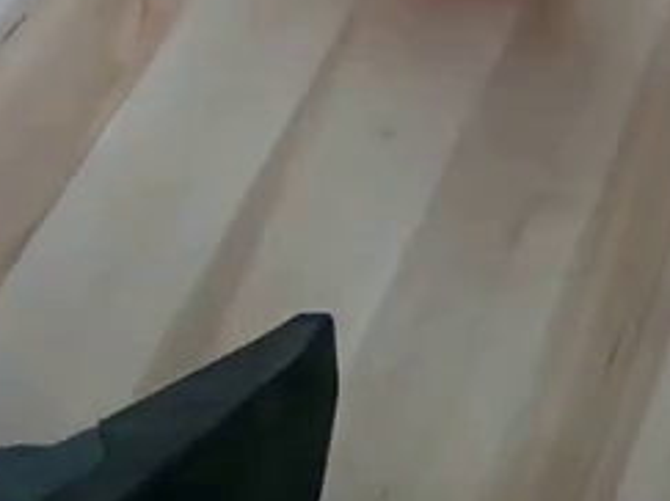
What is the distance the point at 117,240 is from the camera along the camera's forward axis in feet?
0.847

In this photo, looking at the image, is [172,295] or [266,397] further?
[172,295]

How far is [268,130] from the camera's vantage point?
0.265 m

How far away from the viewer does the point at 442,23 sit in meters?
0.273

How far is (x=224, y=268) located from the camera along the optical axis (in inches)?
10.01

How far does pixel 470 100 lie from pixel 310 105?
0.154ft

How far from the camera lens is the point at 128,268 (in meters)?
0.256

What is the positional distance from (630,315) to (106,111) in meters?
0.159

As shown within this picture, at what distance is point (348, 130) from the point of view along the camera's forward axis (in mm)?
264

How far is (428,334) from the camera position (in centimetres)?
24.6

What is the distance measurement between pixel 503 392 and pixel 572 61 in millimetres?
105

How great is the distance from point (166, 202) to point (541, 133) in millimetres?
108

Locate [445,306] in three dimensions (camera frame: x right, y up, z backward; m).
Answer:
(0.031, -0.016, -0.248)

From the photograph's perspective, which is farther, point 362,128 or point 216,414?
point 362,128

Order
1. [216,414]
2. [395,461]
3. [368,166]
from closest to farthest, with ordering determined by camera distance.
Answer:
[216,414], [395,461], [368,166]

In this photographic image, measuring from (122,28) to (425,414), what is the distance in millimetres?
142

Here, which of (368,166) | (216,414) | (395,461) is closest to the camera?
(216,414)

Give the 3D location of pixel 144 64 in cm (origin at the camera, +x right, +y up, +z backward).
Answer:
(-5.3, 5.4, -27.3)

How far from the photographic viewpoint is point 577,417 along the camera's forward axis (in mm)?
237

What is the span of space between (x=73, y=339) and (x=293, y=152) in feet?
0.246

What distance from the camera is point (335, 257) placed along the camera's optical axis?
9.99 inches

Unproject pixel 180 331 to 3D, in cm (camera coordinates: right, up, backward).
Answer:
(-3.9, -2.1, -25.0)

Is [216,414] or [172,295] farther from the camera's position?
[172,295]
